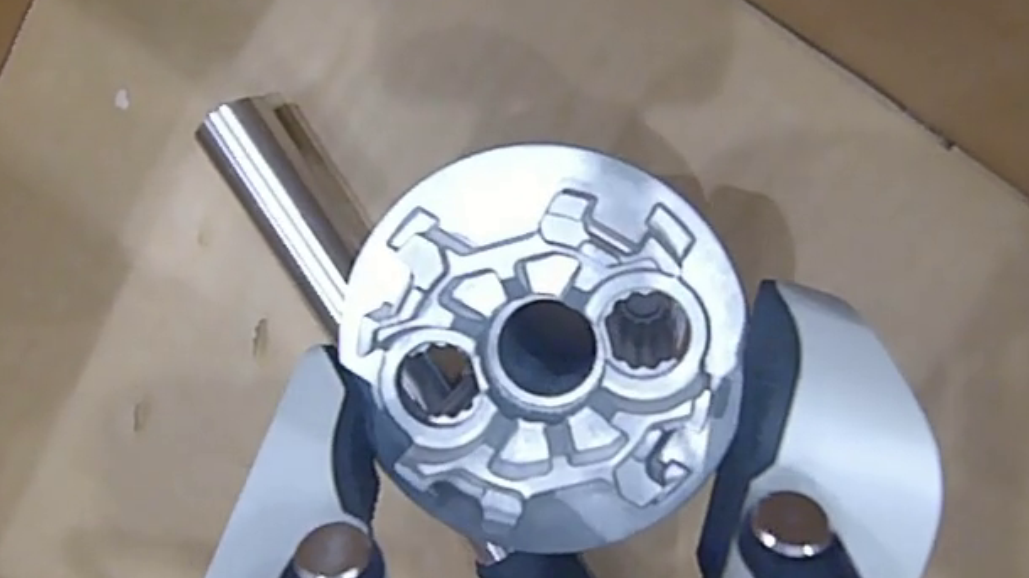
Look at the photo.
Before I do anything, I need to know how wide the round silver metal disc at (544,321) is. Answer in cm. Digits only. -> 5.3
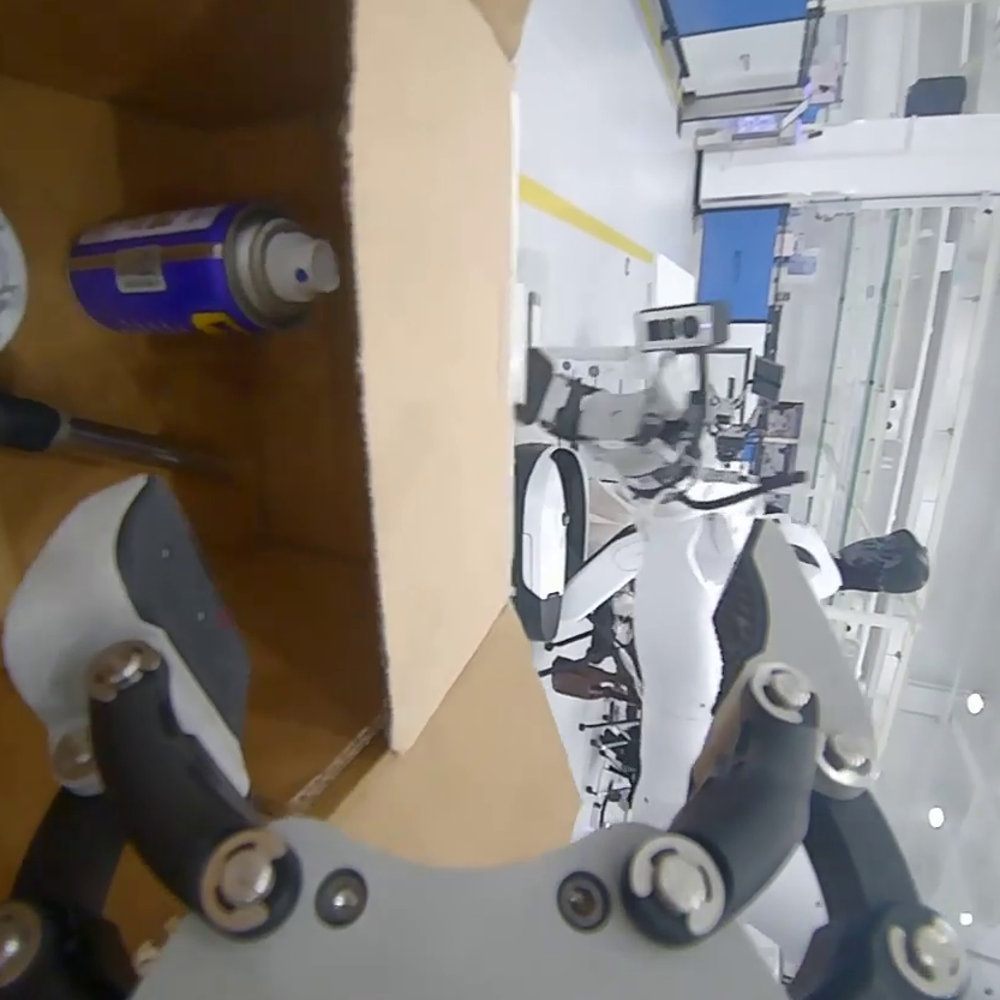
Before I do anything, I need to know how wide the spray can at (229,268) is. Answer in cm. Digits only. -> 4.1
